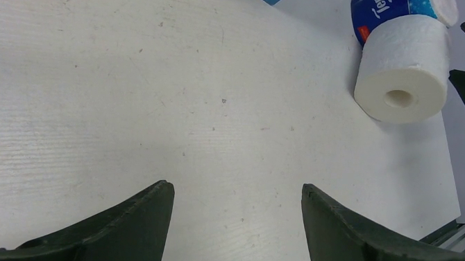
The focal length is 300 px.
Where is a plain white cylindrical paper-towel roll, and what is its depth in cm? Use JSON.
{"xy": [402, 83], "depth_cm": 37.3}
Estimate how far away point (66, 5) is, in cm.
21.4
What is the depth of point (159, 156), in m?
0.242
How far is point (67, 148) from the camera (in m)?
0.202
